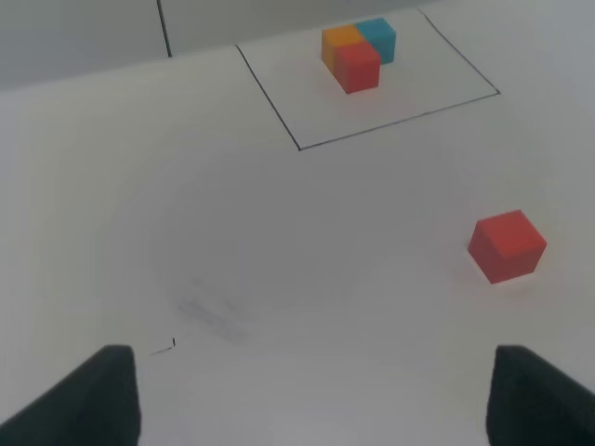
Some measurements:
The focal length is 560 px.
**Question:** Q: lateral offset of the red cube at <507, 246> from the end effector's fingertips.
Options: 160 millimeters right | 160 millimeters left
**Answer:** 160 millimeters right

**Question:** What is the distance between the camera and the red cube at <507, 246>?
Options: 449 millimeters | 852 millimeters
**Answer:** 449 millimeters

